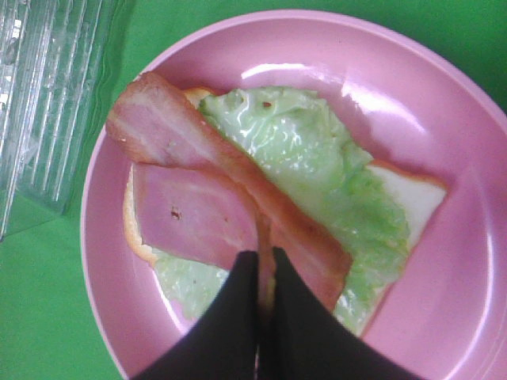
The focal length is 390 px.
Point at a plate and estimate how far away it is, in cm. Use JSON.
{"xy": [407, 104], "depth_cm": 16.3}
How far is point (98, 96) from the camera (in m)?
0.235
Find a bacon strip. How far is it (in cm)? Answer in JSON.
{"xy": [159, 128], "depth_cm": 18.0}
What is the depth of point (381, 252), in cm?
15.1
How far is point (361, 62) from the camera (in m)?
0.165
